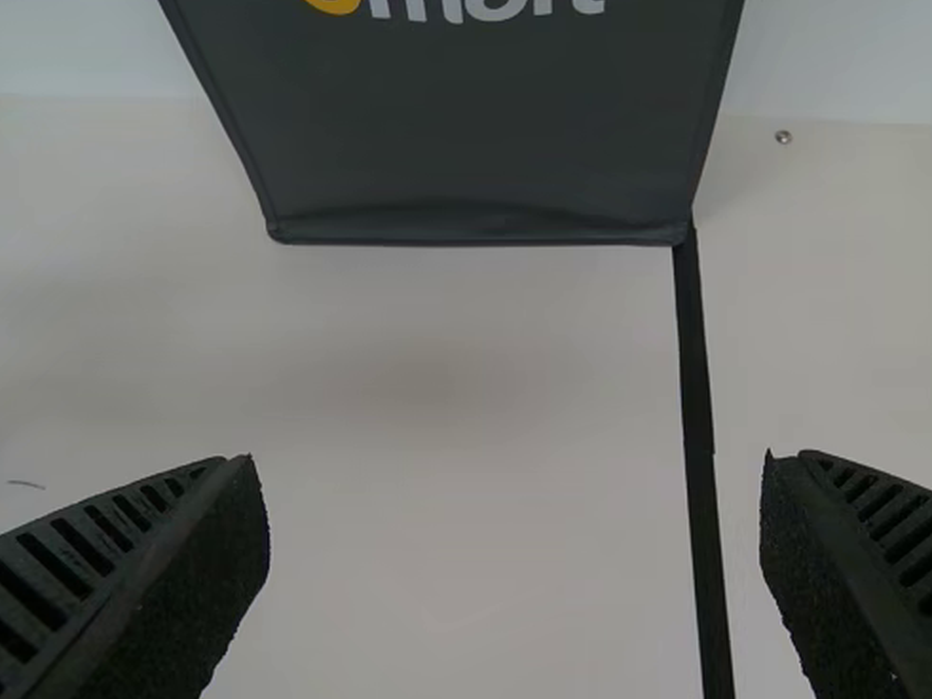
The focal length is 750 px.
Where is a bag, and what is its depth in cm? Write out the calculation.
Pixel: (399, 105)
Opposite edges: (217, 108), (716, 108)
Size in pixels = 716 - 217 = 499 px
Real size ~ 28.9 cm
Distance = focal length * real size / size in pixels = 750 * 28.9 / 499 = 43.4 cm
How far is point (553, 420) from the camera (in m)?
0.475
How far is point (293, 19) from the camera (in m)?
0.366
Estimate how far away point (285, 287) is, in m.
0.509
